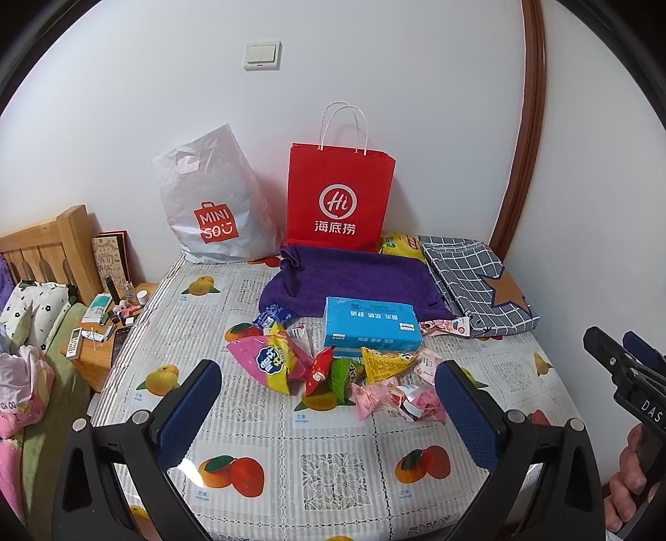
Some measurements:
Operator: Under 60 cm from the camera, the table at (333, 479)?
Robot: yes
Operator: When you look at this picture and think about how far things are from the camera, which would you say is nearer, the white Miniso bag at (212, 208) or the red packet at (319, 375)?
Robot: the red packet
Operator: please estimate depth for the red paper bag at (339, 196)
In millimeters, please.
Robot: 547 mm
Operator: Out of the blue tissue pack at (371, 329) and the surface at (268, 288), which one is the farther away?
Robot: the surface at (268, 288)
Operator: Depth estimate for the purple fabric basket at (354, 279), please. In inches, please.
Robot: 23.0 in
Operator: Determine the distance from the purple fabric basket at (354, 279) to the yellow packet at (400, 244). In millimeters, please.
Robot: 185 mm
